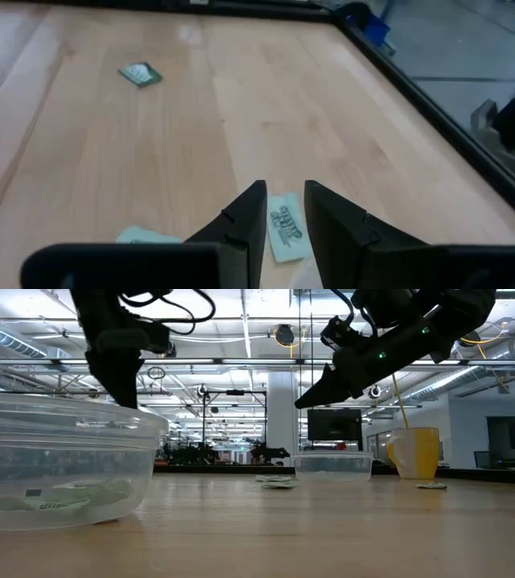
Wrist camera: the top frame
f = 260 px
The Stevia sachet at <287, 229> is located 0.131 metres from the end effector's fingertips.
